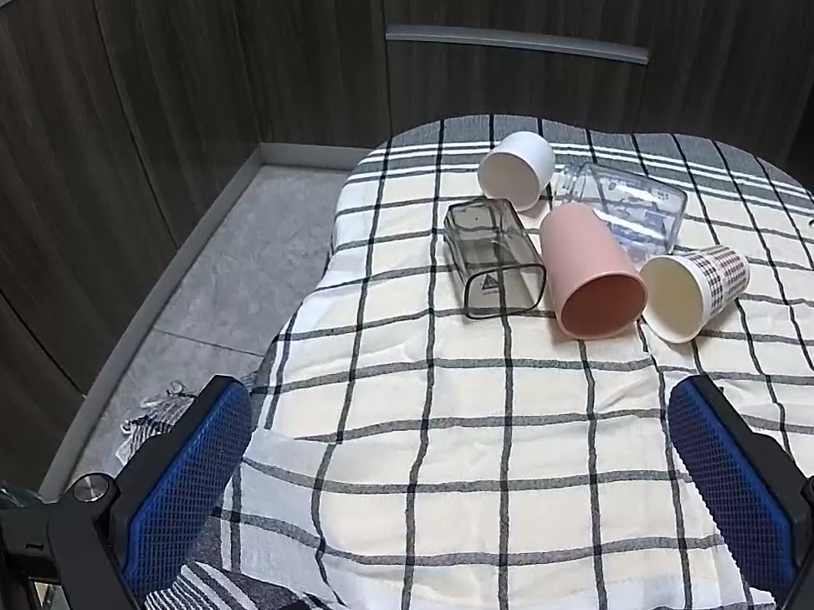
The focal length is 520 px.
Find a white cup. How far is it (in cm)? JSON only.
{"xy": [515, 171], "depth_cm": 49.6}
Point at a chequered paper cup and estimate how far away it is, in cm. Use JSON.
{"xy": [697, 290], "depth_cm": 36.4}
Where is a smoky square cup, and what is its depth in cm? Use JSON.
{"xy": [492, 258], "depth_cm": 45.5}
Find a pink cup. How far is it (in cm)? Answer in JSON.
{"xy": [589, 273], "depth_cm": 37.0}
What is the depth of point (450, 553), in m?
0.274
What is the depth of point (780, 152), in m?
1.104
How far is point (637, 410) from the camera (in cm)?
35.2
